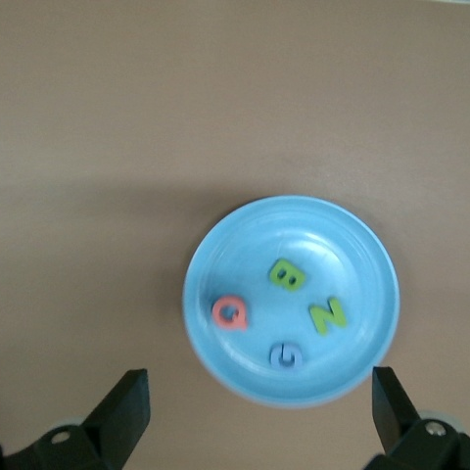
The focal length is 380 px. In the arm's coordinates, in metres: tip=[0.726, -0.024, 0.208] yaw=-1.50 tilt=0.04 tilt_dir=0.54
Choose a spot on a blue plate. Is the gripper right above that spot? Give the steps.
Blue plate: pixel (290, 291)
Spot straight below the gripper: (275, 281)
Error right in the image ≈ 0.014 m
Error up in the image ≈ -0.011 m
Image right, in the arm's axes = (cos(yaw), sin(yaw)) = (cos(-1.50), sin(-1.50)) = (0.071, -0.997)
Image up, in the arm's axes = (-sin(yaw), cos(yaw)) = (0.997, 0.071)
Move = error right × image right + error up × image up = 0.014 × (0.071, -0.997) + (-0.011) × (0.997, 0.071) = (-0.010, -0.015) m
Goal = tip + move = (0.726, -0.024) + (-0.010, -0.015) = (0.716, -0.039) m
Distance to move = √((-0.010)² + (-0.015)²) = 0.018 m
Lined up (within 0.02 m)? 0.018 < 0.02, so yes
